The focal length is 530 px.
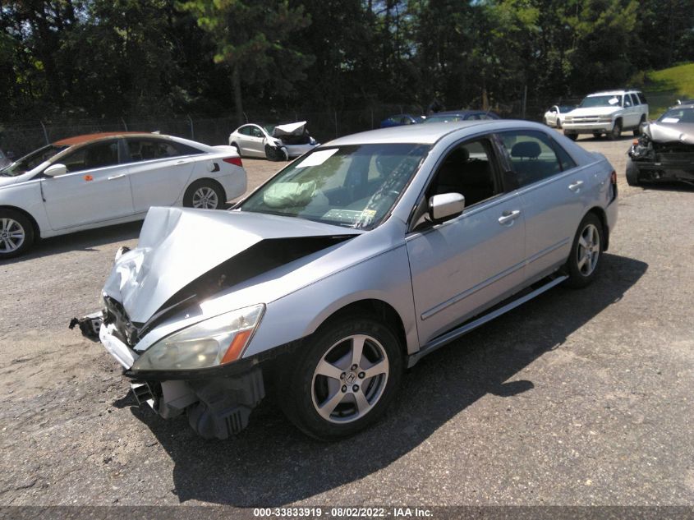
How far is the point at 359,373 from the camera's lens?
115 inches

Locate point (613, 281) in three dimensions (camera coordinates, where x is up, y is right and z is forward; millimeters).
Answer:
(-209, 2616, 5164)

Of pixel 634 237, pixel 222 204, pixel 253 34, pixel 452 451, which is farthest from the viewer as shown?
pixel 253 34

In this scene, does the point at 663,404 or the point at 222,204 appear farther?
the point at 222,204

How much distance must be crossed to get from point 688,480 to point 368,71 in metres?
33.7

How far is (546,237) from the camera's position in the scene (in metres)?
4.24

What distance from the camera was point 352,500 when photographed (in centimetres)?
248

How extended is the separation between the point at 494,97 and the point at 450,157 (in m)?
40.8

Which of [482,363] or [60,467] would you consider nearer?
[60,467]

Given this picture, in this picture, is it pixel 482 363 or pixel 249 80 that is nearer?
pixel 482 363

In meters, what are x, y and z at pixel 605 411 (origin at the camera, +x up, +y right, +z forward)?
(-0.88, 1.50, 3.06)

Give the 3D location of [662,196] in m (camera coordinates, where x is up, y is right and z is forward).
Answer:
(1.11, 5.52, 9.22)

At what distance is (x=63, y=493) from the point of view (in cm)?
264

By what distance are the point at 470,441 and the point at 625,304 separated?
2.55m

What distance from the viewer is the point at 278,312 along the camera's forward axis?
2586 millimetres

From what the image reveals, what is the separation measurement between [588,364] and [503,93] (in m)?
41.6

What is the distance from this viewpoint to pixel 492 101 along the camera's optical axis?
41250 mm

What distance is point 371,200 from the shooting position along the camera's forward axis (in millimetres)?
3449

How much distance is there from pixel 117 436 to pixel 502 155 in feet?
10.9

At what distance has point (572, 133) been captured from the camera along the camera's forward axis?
2378cm

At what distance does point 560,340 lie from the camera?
3.98 metres

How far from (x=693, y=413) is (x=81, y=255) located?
7.08 meters

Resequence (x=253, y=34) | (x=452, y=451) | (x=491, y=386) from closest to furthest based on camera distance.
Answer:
(x=452, y=451), (x=491, y=386), (x=253, y=34)
